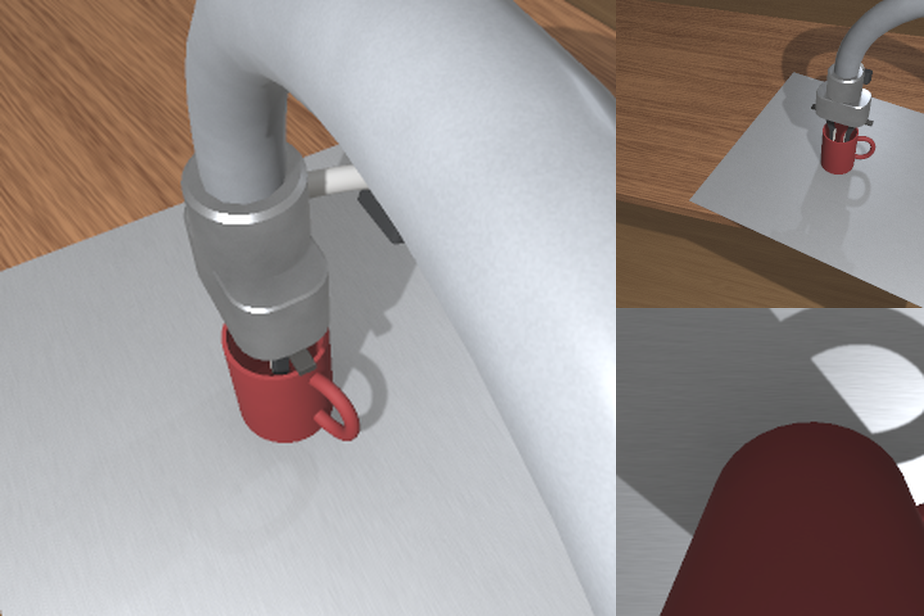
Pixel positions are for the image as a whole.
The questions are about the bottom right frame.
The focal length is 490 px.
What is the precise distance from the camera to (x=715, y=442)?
159 millimetres

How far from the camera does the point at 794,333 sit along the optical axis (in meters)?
0.14

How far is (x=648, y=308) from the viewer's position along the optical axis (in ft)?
0.47

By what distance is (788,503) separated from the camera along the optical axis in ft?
0.34

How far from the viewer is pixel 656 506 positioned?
0.17m

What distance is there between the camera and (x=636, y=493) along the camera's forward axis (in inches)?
6.62
